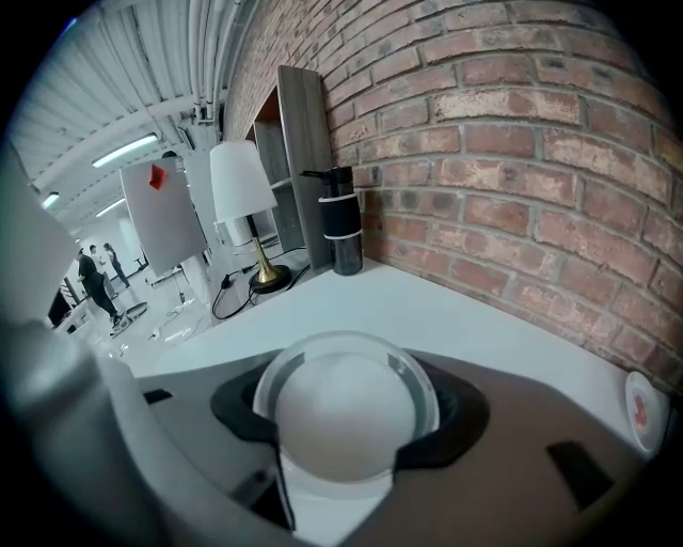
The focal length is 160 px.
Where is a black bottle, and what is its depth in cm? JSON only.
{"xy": [343, 227], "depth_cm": 34.1}
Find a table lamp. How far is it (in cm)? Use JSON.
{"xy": [242, 192], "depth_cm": 29.4}
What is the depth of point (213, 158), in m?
0.258
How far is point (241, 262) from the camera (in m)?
0.649
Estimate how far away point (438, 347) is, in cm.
20.5
